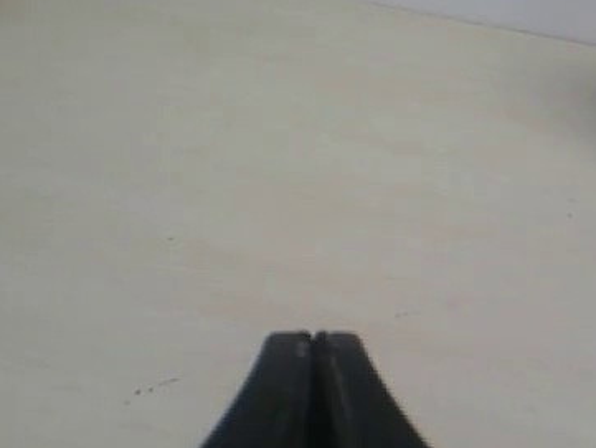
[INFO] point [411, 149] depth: 492mm
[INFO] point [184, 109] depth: 500mm
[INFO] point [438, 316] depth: 381mm
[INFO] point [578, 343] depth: 377mm
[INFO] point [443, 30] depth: 633mm
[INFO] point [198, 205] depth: 427mm
